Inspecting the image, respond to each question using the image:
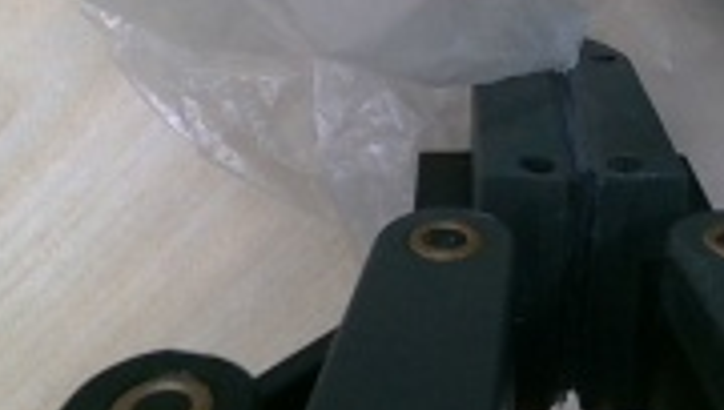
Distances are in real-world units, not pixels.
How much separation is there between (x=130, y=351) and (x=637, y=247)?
0.257ft

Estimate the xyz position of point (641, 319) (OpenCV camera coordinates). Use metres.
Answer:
(0.027, 0.011, 0.082)

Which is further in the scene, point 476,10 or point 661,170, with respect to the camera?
point 476,10

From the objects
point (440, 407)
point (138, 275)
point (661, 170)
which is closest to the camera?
point (440, 407)

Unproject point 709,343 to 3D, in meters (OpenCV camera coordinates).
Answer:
(0.027, 0.011, 0.065)

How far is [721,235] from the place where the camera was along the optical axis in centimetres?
7.4

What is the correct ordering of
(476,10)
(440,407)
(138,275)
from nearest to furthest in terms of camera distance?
(440,407), (476,10), (138,275)

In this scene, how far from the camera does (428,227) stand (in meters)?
0.08

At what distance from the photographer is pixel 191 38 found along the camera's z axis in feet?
0.39

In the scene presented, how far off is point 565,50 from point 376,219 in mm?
31

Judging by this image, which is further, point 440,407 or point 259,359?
point 259,359

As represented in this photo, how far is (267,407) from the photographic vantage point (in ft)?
0.23

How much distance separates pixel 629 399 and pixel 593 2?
2.17 inches

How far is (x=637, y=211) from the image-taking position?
0.263ft

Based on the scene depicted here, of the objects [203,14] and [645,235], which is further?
[203,14]

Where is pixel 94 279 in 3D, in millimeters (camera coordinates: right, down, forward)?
(-37, 10, 133)

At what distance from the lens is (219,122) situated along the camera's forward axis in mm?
119

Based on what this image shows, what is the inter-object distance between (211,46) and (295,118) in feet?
0.05

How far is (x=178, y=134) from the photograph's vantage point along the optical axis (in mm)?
128

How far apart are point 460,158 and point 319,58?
0.093ft

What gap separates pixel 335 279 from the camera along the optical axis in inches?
4.86

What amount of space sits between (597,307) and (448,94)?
3.7cm

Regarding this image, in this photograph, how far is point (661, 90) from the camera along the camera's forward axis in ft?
0.37
